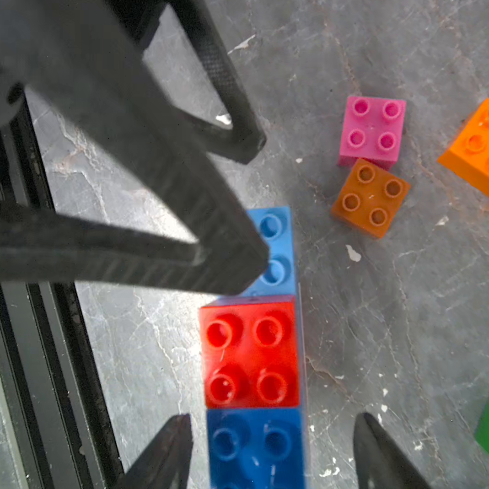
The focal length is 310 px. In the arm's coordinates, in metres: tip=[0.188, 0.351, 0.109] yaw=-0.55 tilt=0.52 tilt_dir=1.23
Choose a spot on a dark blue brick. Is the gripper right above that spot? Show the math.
Dark blue brick: at (257, 455)
Where the gripper would land: (272, 429)
Gap right in the image ≈ -0.004 m
Gap up in the image ≈ -0.006 m
Image right, in the arm's axes = (cos(yaw), sin(yaw)) = (cos(-0.55), sin(-0.55)) = (0.853, -0.523)
Image up, in the arm's axes = (-sin(yaw), cos(yaw)) = (0.523, 0.853)
Move = gap right × image right + gap up × image up = -0.004 × (0.853, -0.523) + (-0.006) × (0.523, 0.853) = (-0.007, -0.003) m
Target = tip + move = (0.188, 0.351) + (-0.007, -0.003) = (0.181, 0.348) m
Length of the move = √((-0.007)² + (-0.003)²) = 0.008 m
Lined up (within 0.02 m)? 0.008 < 0.02, so yes
